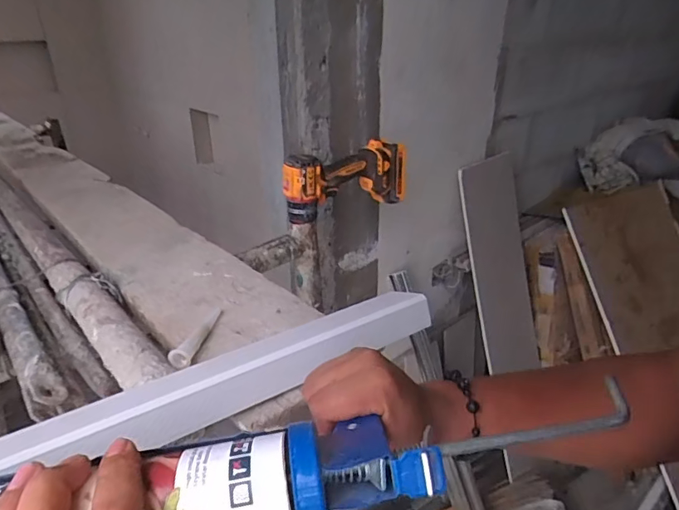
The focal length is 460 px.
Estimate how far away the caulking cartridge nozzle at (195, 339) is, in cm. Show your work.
Opposite edges: (169, 362), (222, 311)
Actual size ≈ 7.7 cm
Apparent size = √((222 - 169)² + (362 - 311)²) = 74 px
Distance = focal length × actual size / apparent size = 460 × 7.7 / 74 = 47.9 cm
